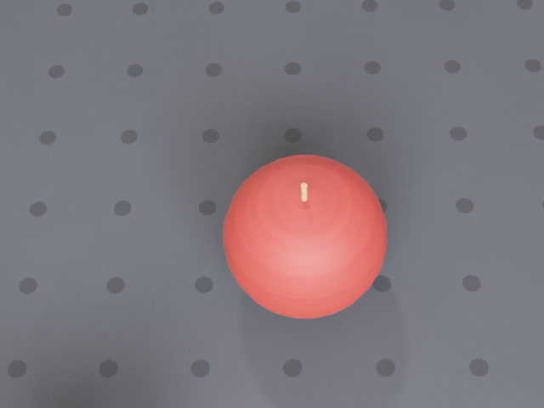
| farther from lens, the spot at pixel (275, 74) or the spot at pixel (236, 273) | spot at pixel (275, 74) |
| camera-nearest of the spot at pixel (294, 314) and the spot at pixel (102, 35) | spot at pixel (294, 314) |
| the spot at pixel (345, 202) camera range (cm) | 43.9 |
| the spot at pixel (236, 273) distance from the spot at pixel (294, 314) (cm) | 2.9 |
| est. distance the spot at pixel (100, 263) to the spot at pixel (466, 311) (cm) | 16.4 |
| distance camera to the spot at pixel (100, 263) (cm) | 49.7 |
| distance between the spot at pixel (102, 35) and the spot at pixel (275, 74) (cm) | 9.2 |
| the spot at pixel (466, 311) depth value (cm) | 48.0 |
